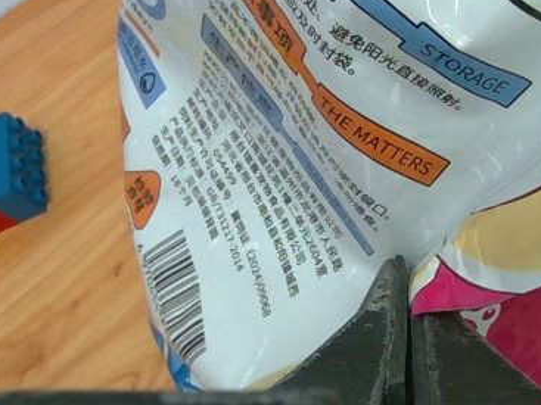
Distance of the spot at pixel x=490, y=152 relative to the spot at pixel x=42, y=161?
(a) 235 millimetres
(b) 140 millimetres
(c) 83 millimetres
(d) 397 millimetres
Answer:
d
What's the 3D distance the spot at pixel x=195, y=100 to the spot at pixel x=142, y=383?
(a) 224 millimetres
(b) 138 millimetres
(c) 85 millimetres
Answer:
a
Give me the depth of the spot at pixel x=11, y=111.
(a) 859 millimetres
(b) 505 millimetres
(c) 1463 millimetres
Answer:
b
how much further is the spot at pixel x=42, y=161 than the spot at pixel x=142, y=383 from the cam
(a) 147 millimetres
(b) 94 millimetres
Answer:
b
